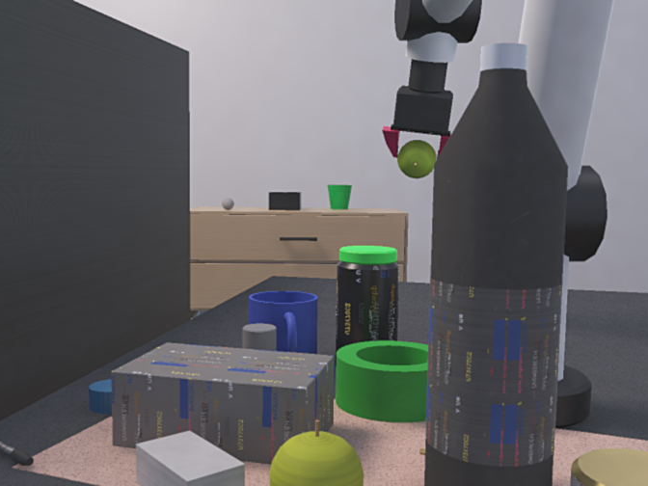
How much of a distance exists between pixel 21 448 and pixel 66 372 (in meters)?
0.541

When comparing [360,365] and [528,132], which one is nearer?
[528,132]

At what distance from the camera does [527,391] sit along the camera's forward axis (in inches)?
17.58

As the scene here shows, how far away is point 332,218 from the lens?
2206 mm

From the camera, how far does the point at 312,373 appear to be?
56.8 centimetres

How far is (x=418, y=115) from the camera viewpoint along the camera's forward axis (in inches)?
40.38

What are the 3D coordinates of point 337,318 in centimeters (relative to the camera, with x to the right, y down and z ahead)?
(1.7, 8.9, 82.5)

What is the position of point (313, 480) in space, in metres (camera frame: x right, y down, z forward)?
(-0.006, 0.145, 0.425)

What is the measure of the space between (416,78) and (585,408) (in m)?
0.548

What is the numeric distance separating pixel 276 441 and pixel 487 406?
17.5cm

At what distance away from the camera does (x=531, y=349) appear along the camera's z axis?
444mm

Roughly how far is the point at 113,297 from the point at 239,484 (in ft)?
2.672

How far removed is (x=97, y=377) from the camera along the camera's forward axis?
0.761 meters

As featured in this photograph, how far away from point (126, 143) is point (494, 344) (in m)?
0.962

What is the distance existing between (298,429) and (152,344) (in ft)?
1.396

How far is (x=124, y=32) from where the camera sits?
123.0cm

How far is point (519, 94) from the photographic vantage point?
1.477 ft

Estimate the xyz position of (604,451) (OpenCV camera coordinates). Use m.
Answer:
(0.196, 0.146, 0.489)

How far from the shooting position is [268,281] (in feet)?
4.739
